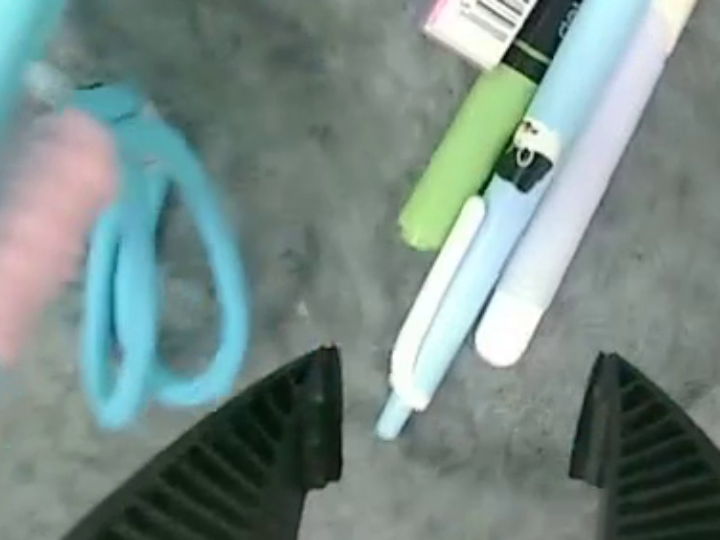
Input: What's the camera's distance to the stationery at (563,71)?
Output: about 0.172 m
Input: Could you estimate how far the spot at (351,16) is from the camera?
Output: about 0.177 m
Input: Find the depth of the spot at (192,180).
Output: about 0.178 m
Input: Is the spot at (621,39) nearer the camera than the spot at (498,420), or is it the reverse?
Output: the spot at (621,39)
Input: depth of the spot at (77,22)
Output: about 0.180 m
